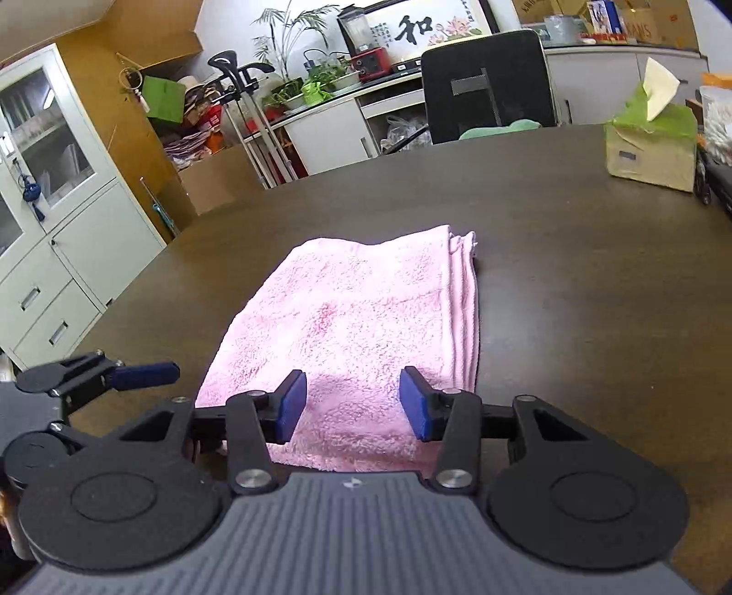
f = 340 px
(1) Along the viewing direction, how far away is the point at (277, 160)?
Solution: 139.3 cm
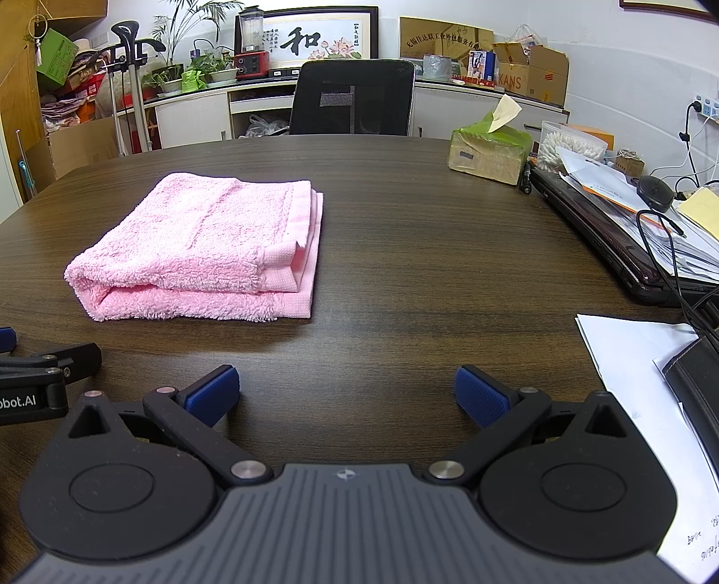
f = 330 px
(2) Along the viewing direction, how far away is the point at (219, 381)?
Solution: 11.3 cm
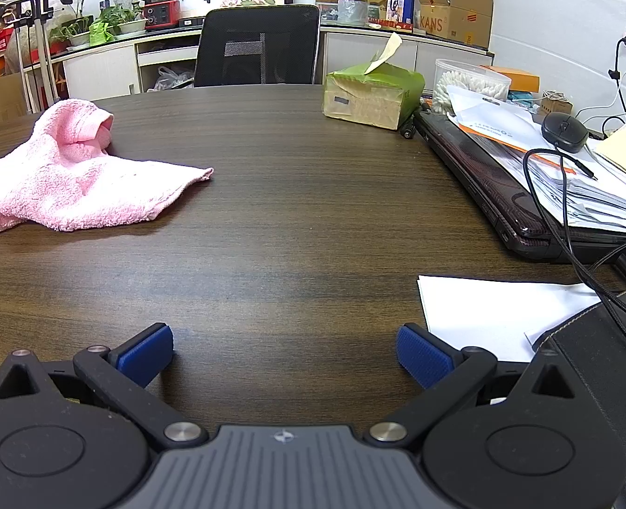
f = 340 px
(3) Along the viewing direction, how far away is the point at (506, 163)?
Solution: 25.3 cm
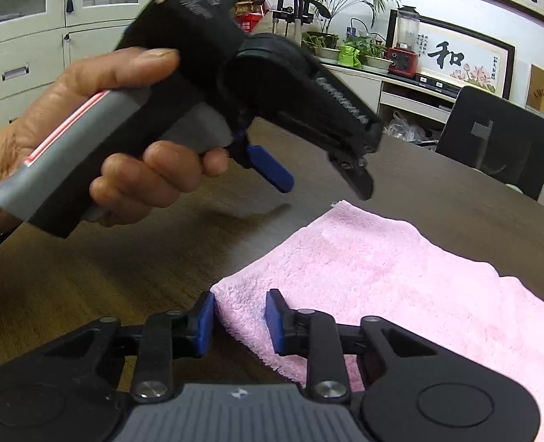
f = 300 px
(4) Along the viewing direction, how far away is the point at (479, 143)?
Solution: 87.6 cm
